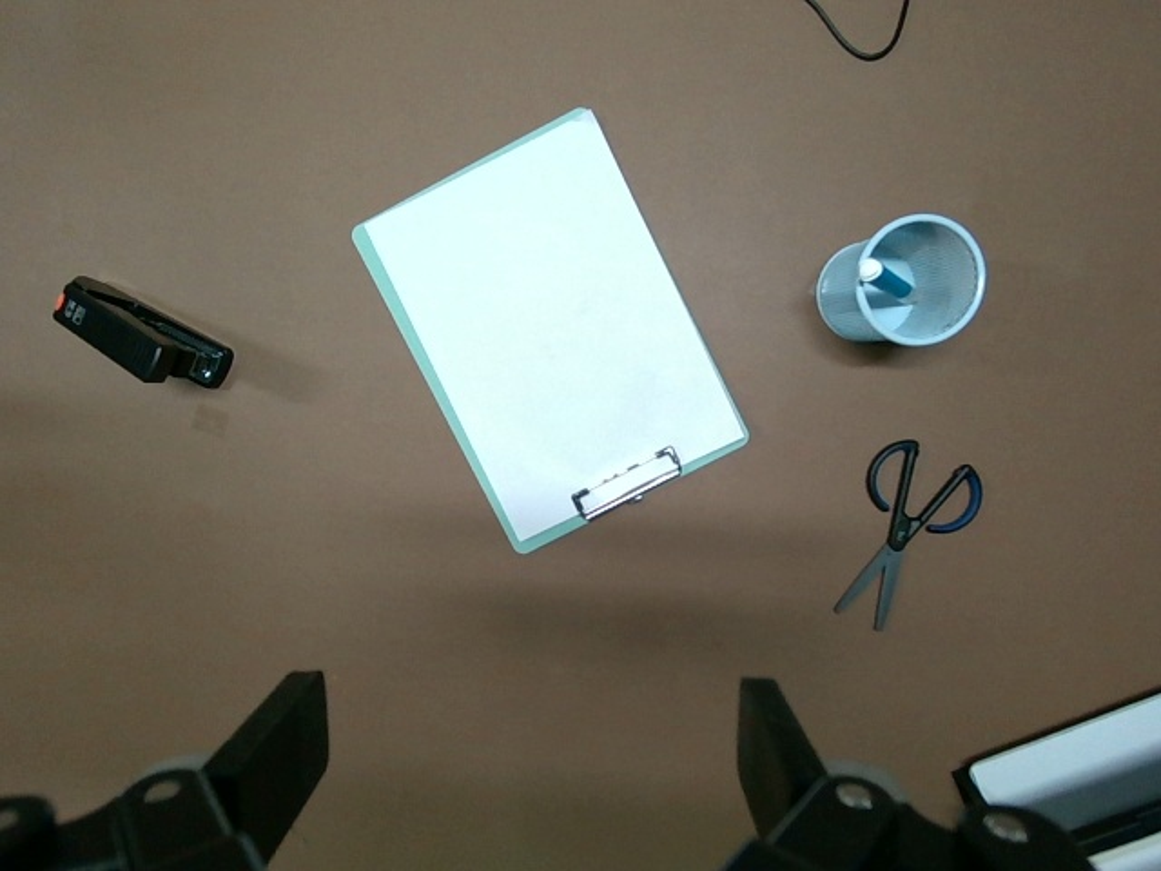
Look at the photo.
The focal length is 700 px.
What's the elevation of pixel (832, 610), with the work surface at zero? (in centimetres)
0.0 cm
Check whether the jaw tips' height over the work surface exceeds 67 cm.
no
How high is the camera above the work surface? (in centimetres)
59.1 cm
